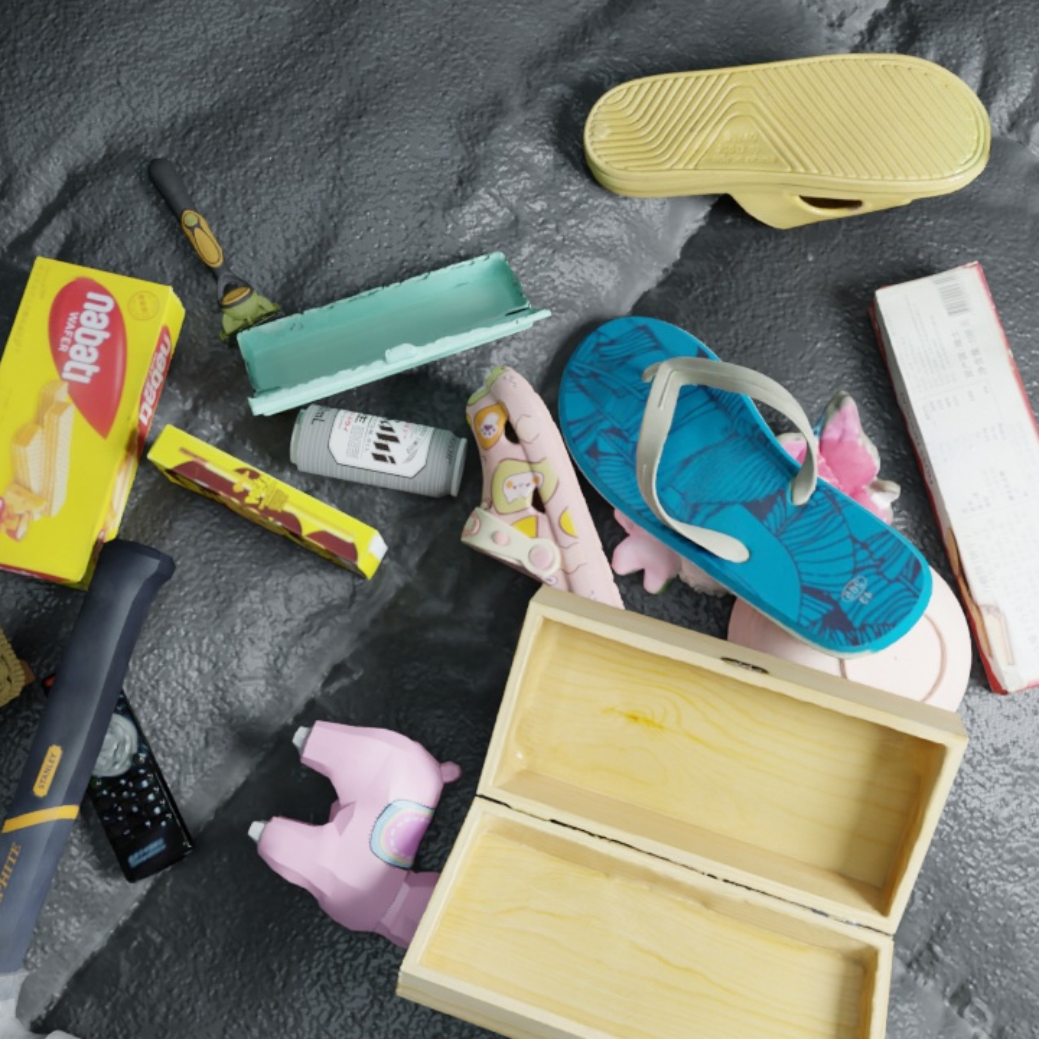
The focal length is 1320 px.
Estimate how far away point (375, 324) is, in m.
0.80
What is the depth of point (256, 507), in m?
0.81
